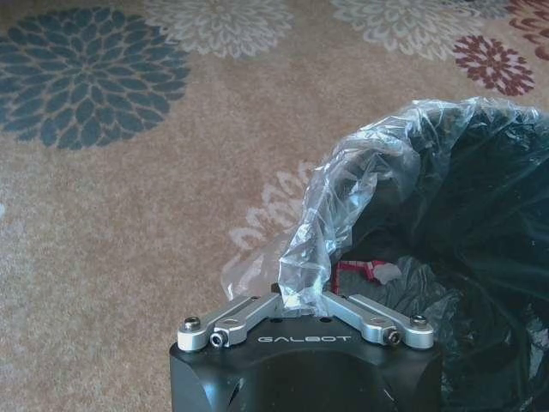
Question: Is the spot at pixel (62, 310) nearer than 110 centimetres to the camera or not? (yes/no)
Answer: yes

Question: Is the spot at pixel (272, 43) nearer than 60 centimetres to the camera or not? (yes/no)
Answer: no

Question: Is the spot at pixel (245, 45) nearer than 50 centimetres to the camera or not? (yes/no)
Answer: no

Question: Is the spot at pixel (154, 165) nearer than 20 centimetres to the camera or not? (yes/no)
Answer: no

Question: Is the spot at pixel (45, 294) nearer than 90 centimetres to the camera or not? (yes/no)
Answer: yes

